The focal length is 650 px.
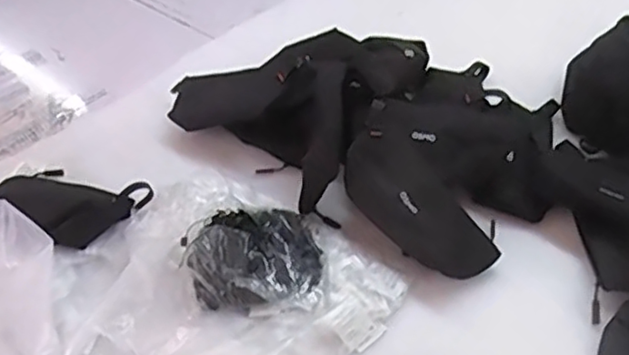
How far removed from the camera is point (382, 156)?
723 mm

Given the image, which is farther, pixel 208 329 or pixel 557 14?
pixel 557 14

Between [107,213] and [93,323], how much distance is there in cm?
18.8

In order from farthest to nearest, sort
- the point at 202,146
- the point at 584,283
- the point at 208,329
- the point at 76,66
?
the point at 76,66
the point at 202,146
the point at 584,283
the point at 208,329

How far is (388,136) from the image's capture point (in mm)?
730

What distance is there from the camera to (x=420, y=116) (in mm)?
752

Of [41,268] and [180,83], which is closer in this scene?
[41,268]

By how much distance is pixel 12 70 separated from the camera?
1.077 metres

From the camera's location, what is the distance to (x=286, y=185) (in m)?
0.809

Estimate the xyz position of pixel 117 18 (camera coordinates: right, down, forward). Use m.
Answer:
(-0.355, -0.286, 1.165)

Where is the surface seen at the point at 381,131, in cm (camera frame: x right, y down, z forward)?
(7.5, -5.2, 72.7)

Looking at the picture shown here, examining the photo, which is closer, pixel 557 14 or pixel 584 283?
pixel 584 283

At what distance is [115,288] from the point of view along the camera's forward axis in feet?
2.079

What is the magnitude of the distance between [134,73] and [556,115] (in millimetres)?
698

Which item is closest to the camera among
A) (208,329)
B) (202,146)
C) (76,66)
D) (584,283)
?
(208,329)

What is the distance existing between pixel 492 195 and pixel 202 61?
0.538m

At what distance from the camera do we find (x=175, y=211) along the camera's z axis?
0.705 m

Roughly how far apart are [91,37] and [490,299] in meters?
0.826

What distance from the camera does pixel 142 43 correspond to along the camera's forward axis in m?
1.142

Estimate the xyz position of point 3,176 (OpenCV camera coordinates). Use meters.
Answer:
(-0.412, -0.002, 0.855)

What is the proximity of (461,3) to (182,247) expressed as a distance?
79.9 centimetres

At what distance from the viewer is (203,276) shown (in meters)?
0.648

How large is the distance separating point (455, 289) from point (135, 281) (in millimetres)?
328
